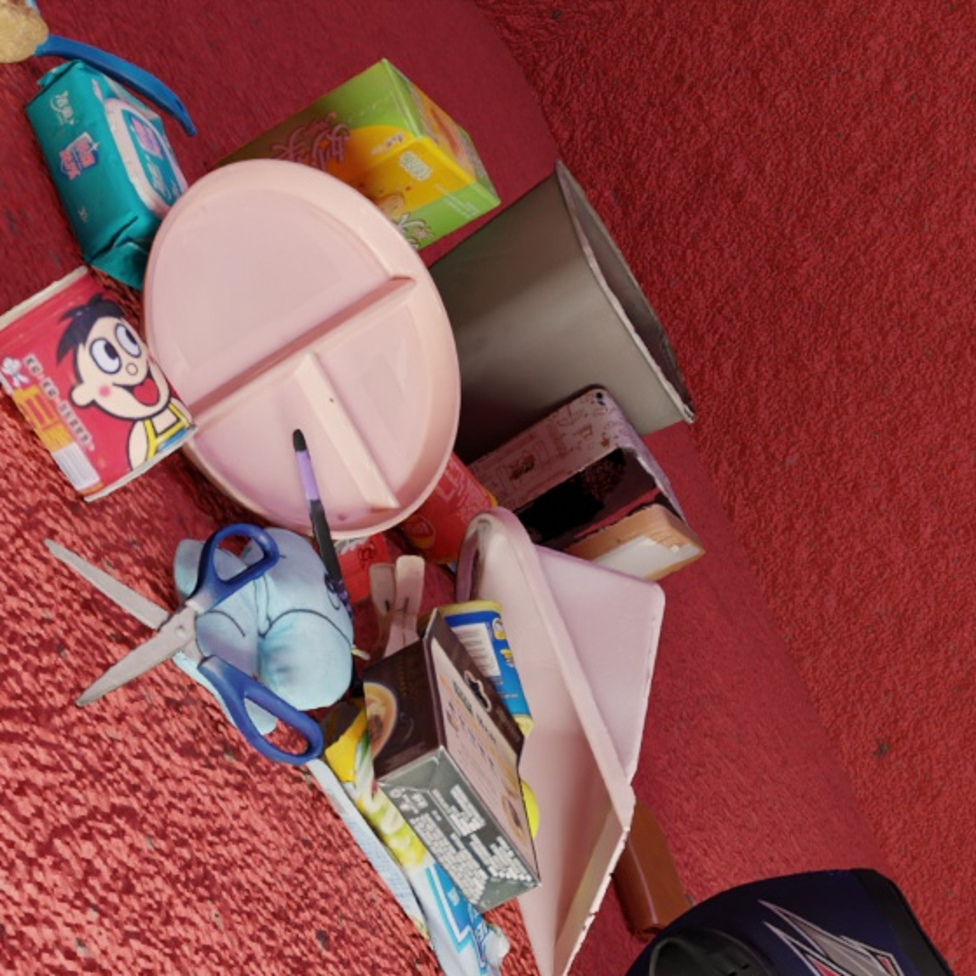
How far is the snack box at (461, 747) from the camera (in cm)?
88.1
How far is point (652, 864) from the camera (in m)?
1.30
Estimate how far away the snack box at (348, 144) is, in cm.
125.9
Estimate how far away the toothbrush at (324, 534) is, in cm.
92.2
